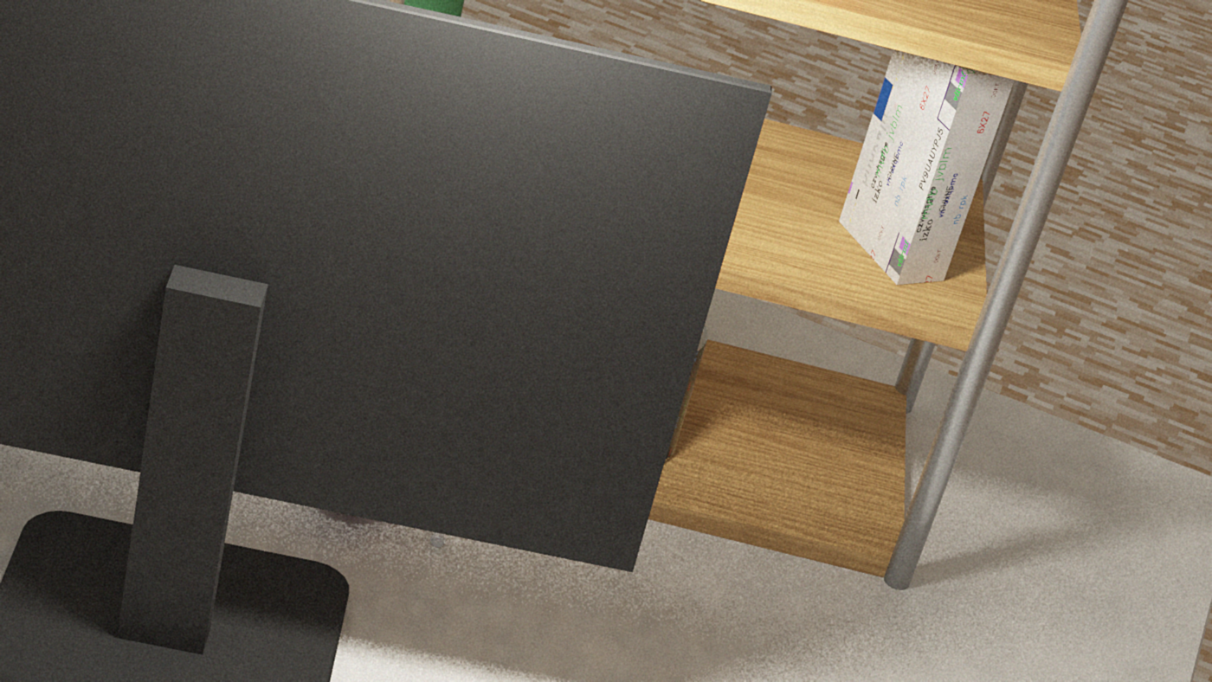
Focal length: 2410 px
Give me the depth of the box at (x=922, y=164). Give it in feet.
5.4 feet
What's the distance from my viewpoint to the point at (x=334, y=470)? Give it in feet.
4.8 feet
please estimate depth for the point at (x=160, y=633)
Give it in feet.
5.0 feet
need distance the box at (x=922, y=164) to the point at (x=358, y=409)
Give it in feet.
1.4 feet
